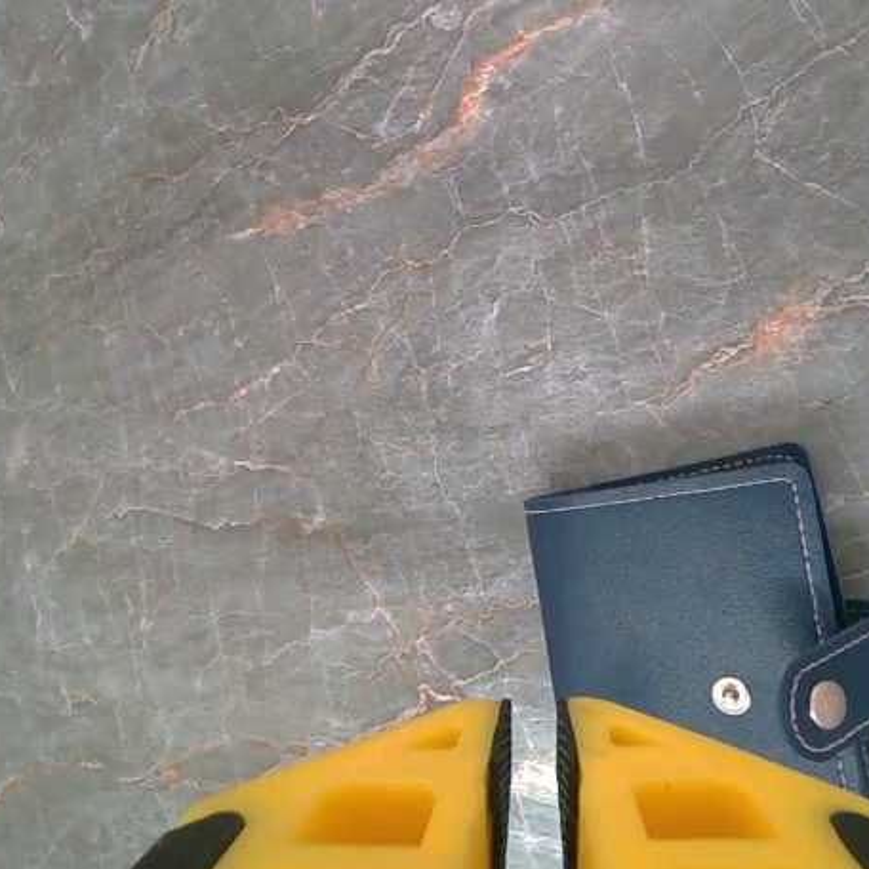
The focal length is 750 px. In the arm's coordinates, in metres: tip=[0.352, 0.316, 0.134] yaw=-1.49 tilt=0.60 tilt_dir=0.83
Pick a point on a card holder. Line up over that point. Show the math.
Card holder: at (696, 610)
Spot straight below the gripper: (693, 595)
Gap right in the image: about 0.001 m
Gap up in the image: about -0.004 m
Image right, in the arm's axes = (cos(yaw), sin(yaw)) = (cos(-1.49), sin(-1.49)) = (0.081, -0.997)
Image up, in the arm's axes = (-sin(yaw), cos(yaw)) = (0.997, 0.081)
Move = gap right * image right + gap up * image up = 0.001 * (0.081, -0.997) + (-0.004) * (0.997, 0.081) = (-0.004, -0.001) m
Goal = tip + move = (0.352, 0.316) + (-0.004, -0.001) = (0.348, 0.315) m
Length of the move = sqrt((-0.004)^2 + (-0.001)^2) = 0.004 m
Lined up to begin with (within 0.02 m)? 0.004 < 0.02, so yes
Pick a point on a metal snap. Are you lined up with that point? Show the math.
Metal snap: at (826, 704)
Spot straight below the gripper: (693, 595)
Gap right in the image: about 0.030 m
Gap up in the image: about -0.016 m
Image right, in the arm's axes = (cos(yaw), sin(yaw)) = (cos(-1.49), sin(-1.49)) = (0.081, -0.997)
Image up, in the arm's axes = (-sin(yaw), cos(yaw)) = (0.997, 0.081)
Move = gap right * image right + gap up * image up = 0.030 * (0.081, -0.997) + (-0.016) * (0.997, 0.081) = (-0.014, -0.031) m
Goal = tip + move = (0.352, 0.316) + (-0.014, -0.031) = (0.338, 0.285) m
Length of the move = sqrt((-0.014)^2 + (-0.031)^2) = 0.034 m
Lined up (within 0.02 m)? 0.034 >= 0.02, so no
